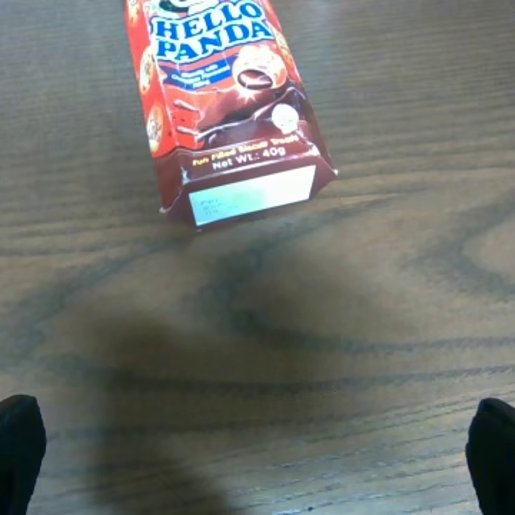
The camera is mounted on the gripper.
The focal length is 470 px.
To be in line with the red snack bag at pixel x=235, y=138, the fingertips should slide 0.006m to the left.
Only counting the approach direction, the red snack bag is forward of the fingertip plane by 0.123m.
Viewed through the wrist-mounted camera, the red snack bag is displaced vertically from the gripper's boresight by 0.032m up.
